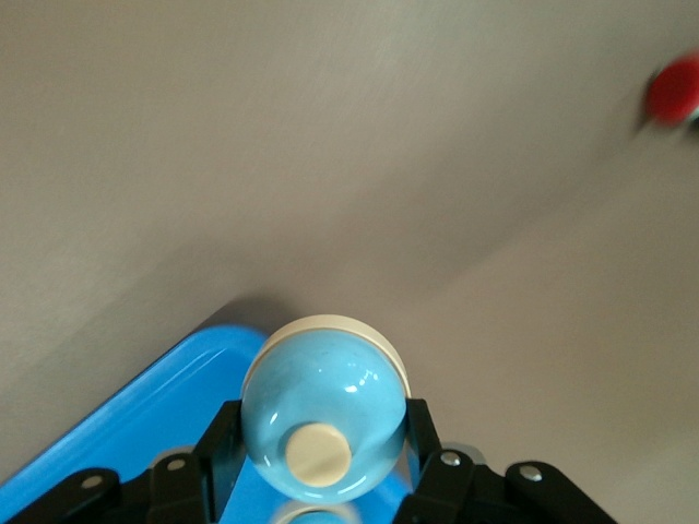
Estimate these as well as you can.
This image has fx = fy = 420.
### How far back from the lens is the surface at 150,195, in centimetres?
24.9 centimetres.

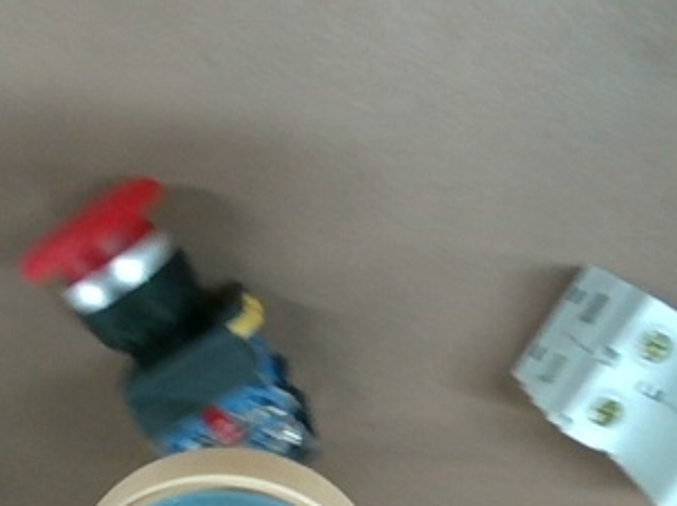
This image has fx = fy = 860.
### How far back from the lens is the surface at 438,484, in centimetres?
23.8 centimetres.

